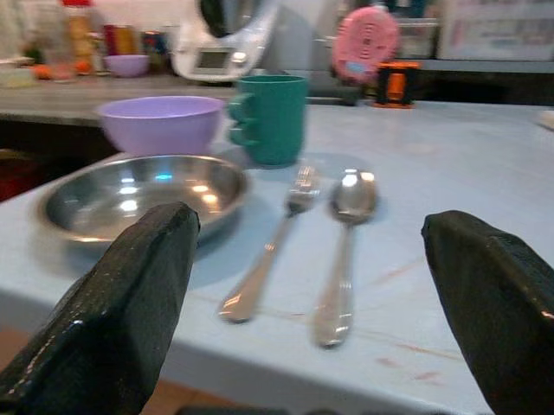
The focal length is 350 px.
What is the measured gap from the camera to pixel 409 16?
918 mm

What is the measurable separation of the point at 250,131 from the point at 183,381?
250mm

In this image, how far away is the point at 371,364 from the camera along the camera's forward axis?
0.166 metres

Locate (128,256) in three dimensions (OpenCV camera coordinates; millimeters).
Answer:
(-29, 11, 68)

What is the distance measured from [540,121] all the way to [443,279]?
666 millimetres

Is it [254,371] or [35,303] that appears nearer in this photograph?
[254,371]

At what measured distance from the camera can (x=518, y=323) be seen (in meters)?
0.063

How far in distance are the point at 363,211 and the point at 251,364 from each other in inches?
6.14

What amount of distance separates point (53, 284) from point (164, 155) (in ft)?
0.545

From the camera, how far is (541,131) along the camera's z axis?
0.548m

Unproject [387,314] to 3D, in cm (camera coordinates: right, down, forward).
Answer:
(6.2, 6.2, 19.4)

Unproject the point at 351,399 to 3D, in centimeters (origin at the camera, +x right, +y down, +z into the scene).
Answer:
(3.5, 9.2, 16.2)

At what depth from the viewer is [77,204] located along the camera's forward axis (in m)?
0.286

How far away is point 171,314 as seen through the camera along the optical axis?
0.082 metres

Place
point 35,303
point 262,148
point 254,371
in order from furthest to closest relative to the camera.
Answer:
1. point 262,148
2. point 35,303
3. point 254,371

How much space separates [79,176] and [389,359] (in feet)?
0.901

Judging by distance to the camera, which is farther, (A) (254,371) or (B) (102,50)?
(B) (102,50)

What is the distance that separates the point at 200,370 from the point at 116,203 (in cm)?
17.3

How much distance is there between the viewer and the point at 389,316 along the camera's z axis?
0.631 ft

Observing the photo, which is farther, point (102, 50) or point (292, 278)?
point (102, 50)

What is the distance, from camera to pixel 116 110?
42.2cm

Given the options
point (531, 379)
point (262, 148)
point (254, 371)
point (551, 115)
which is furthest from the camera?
point (551, 115)

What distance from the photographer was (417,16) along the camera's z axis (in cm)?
92.1
